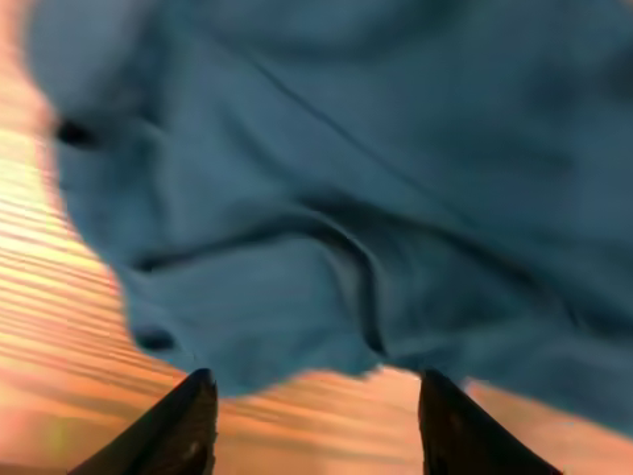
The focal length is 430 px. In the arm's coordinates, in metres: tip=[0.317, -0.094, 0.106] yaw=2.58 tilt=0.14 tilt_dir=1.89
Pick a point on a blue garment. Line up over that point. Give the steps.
Blue garment: at (404, 184)
Spot straight below the gripper: (292, 178)
Error right in the image ≈ 0.053 m
Error up in the image ≈ -0.006 m
Image right, in the arm's axes = (cos(yaw), sin(yaw)) = (cos(2.58), sin(2.58)) = (-0.846, 0.533)
Image up, in the arm's axes = (-sin(yaw), cos(yaw)) = (-0.533, -0.846)
Move = error right × image right + error up × image up = 0.053 × (-0.846, 0.533) + (-0.006) × (-0.533, -0.846) = (-0.042, 0.033) m
Goal = tip + move = (0.317, -0.094) + (-0.042, 0.033) = (0.275, -0.061) m
Distance to move = √((-0.042)² + 0.033²) = 0.053 m
Lined up before the move (within 0.02 m)? 0.053 ≥ 0.02, so no
